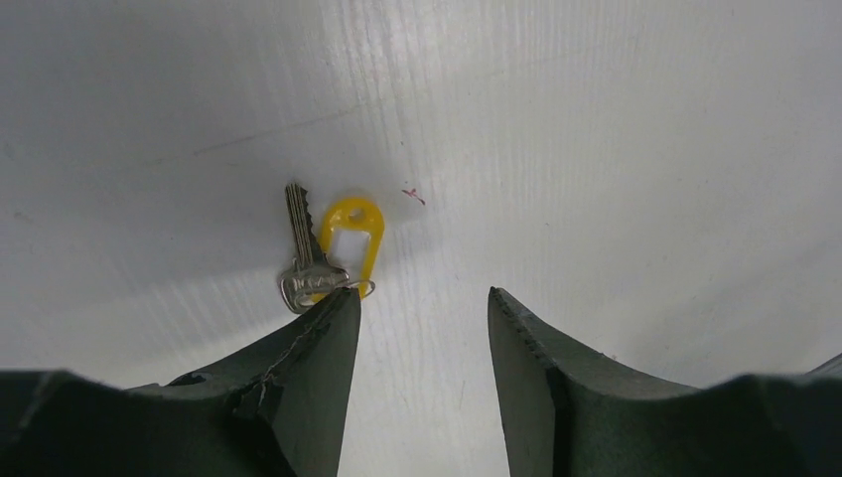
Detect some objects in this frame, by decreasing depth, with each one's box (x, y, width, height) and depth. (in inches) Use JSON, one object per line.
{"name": "silver metal key", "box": [278, 183, 71, 131], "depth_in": 6.4}
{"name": "yellow plastic key tag", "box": [320, 197, 64, 102], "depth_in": 6.3}

